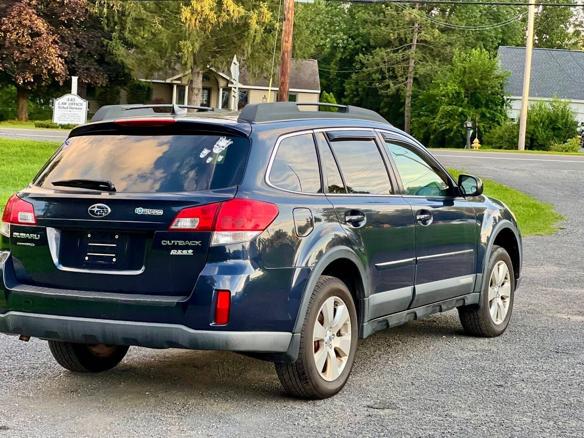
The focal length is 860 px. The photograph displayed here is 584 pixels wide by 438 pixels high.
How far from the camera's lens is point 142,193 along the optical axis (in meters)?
4.80

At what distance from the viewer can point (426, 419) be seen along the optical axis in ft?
15.9

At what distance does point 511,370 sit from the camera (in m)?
6.08

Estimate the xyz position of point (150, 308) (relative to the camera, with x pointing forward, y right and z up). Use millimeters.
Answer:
(4656, -767, -484)

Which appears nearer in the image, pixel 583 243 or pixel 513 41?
pixel 583 243

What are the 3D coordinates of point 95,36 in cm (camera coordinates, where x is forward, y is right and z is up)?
(5150, -1183, 1095)

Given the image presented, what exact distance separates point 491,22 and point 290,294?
69494 millimetres

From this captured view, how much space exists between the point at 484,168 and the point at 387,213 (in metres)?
20.7

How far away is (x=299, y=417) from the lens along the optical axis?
4.89 meters

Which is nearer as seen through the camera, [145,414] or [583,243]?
[145,414]

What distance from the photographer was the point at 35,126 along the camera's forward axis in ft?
135

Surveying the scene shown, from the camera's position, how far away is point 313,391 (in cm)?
510

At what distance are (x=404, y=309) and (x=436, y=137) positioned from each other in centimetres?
4975

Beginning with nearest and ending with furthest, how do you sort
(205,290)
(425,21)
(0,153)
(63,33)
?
1. (205,290)
2. (0,153)
3. (63,33)
4. (425,21)

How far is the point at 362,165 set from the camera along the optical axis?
5.84 m

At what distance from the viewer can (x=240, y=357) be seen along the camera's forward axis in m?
6.40

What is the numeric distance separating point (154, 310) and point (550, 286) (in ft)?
21.4

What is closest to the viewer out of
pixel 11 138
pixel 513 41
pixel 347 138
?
pixel 347 138

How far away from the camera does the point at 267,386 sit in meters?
5.57

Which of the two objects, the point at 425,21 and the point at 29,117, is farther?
the point at 425,21

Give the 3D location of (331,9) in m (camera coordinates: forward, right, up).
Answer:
(75.00, 3.49, 18.30)

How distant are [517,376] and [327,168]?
6.49ft

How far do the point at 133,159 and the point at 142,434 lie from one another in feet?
5.11
